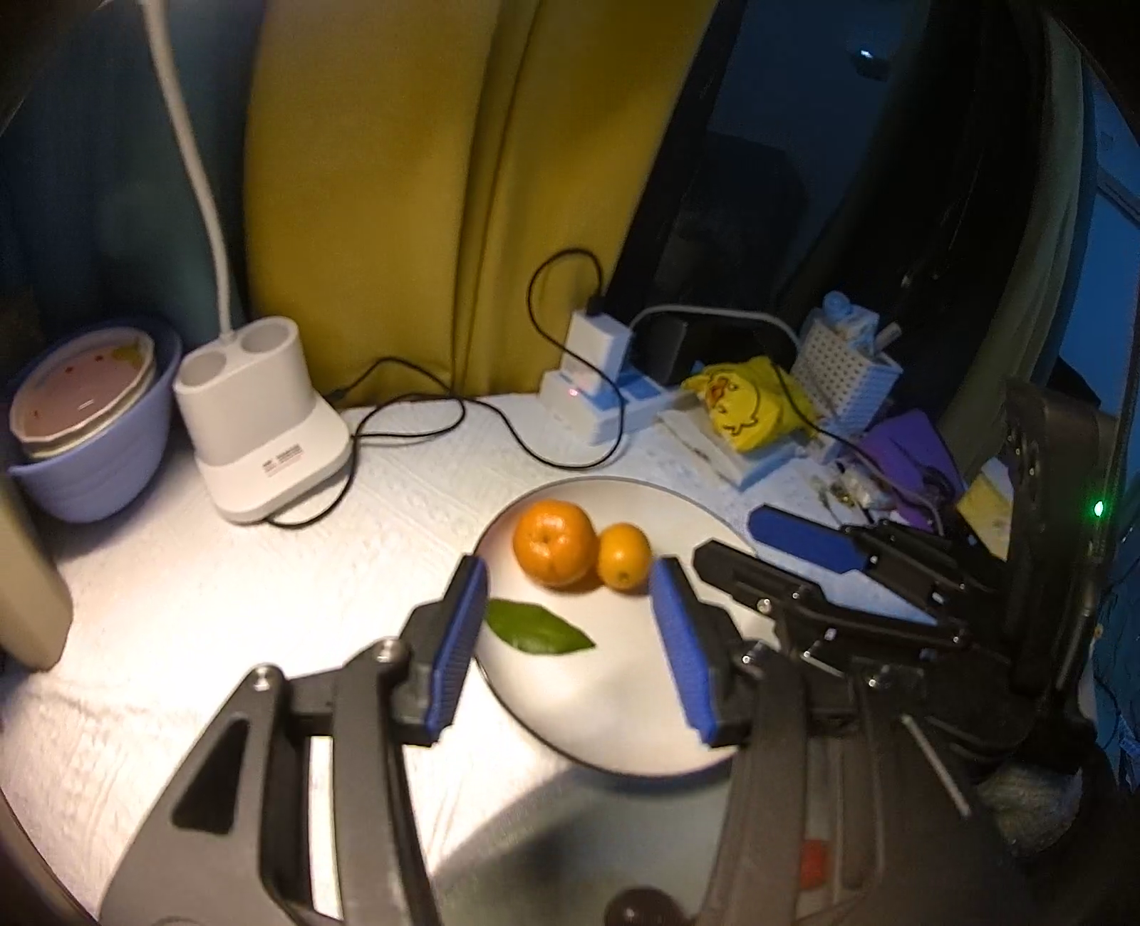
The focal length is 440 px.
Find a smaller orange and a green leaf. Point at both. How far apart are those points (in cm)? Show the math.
Smaller orange: at (622, 556), depth ≈ 22.1 cm
Green leaf: at (536, 627), depth ≈ 20.8 cm
Offset in the image plane ≈ 5.6 cm
Depth offset = 22.1 − 20.8 = 1.3 cm
Distance = √(offset in the image plane² + depth offset²) = √(5.6² + 1.3²) = 5.7 cm
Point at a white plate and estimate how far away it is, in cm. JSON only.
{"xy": [628, 713], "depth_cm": 18.3}
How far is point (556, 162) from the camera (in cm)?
23.1
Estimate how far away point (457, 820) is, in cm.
13.0
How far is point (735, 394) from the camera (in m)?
0.342
